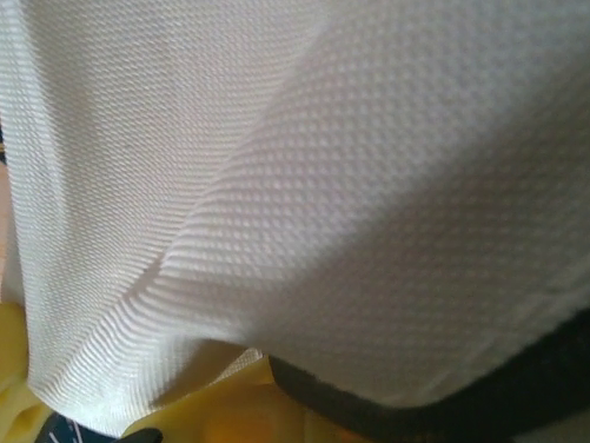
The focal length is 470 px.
### Depth reading at point <54, 381>? Reply in plain English.
Estimated at 104 millimeters.

### Depth reading at point <203, 349>? Reply in plain English.
Estimated at 83 millimeters.

### Depth reading at point <47, 416>? Reply in plain English.
Estimated at 127 millimeters.

